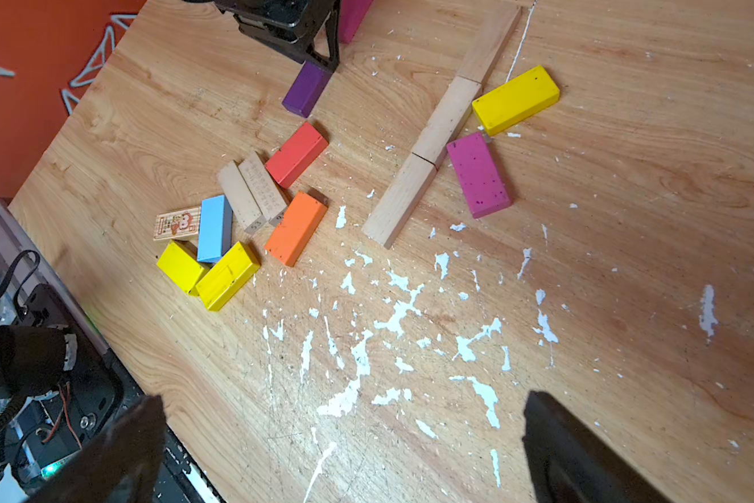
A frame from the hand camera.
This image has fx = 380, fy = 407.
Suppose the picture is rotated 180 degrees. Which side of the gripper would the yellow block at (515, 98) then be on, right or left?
Left
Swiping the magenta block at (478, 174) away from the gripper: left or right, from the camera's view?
Right
